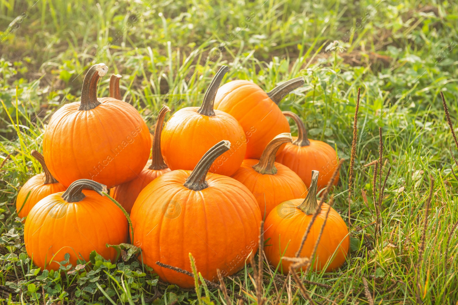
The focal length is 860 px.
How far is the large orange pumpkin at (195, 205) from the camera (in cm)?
129.7
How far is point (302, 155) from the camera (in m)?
1.555
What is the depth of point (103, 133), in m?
1.353
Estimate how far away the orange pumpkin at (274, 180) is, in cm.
143.3
